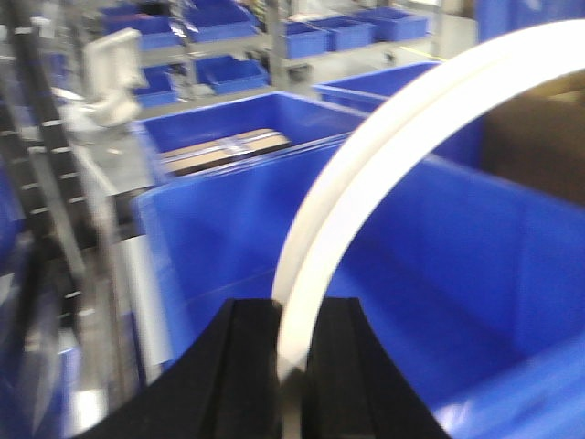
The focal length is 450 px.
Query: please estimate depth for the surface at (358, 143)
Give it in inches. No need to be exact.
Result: I'd say 4 inches.
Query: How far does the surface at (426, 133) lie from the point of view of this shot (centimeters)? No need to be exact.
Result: It's about 10 centimeters away.
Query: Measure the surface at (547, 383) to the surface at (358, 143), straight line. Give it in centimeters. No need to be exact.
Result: Approximately 23 centimeters.
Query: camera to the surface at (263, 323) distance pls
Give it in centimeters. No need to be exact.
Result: Its depth is about 10 centimeters.
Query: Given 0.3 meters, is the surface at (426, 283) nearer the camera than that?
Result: no
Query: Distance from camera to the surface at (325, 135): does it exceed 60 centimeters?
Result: yes
